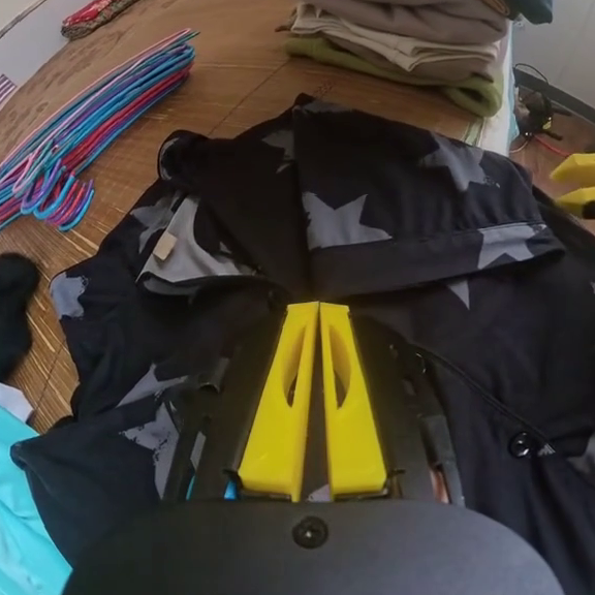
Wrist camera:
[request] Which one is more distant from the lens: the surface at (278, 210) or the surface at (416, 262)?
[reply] The surface at (278, 210).
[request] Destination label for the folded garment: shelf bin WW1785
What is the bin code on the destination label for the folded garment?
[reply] WW1785
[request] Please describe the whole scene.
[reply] A gripper is held over a black garment printed with grey stars, which lies on a brown wooden surface. A bundle of colourful hangers is on the left and a stack of folded fabric is at the top right. Some bright turquoise material shows at the lower left.
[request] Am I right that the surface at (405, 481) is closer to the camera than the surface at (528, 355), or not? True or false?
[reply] True.
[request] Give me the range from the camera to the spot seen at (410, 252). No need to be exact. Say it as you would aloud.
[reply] Two hundred five millimetres.
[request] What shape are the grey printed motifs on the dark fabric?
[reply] The grey printed motifs are shaped like stars.
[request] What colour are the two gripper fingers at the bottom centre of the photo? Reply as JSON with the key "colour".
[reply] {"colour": "yellow"}
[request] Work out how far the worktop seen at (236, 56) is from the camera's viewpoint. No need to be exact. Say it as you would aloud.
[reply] Four hundred one millimetres.
